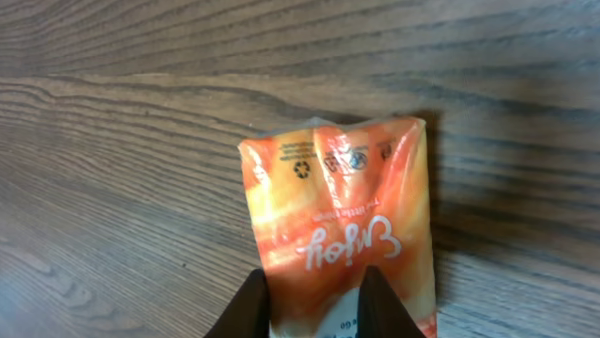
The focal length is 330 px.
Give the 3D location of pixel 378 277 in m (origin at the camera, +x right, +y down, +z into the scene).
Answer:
(0.020, 0.027, 0.081)

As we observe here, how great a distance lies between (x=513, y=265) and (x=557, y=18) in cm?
6.9

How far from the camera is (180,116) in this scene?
0.534 feet

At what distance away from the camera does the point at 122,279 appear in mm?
223

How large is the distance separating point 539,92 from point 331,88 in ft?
0.204

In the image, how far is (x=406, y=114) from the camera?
4.13 inches

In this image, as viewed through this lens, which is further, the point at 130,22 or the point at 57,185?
the point at 57,185

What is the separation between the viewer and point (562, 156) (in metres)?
0.085

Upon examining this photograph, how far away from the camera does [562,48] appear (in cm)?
8.2

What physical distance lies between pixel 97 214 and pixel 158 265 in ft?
0.223

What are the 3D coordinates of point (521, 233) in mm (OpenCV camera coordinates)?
(65, 19, 93)

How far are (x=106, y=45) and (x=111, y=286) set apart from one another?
164 millimetres

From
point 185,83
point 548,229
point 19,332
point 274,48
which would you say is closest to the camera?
point 548,229

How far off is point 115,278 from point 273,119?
181 millimetres

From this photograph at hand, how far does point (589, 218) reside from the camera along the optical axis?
0.275 ft

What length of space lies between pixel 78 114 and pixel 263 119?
15.6 centimetres

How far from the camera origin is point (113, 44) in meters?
0.183

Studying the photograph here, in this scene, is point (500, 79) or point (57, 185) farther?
point (57, 185)

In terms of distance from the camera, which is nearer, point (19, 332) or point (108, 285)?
point (108, 285)

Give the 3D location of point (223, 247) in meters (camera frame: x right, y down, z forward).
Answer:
(-0.038, 0.039, 0.162)

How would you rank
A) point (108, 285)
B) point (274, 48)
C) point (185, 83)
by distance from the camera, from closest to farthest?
point (274, 48), point (185, 83), point (108, 285)

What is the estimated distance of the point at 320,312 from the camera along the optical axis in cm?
8.9

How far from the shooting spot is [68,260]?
0.266 m
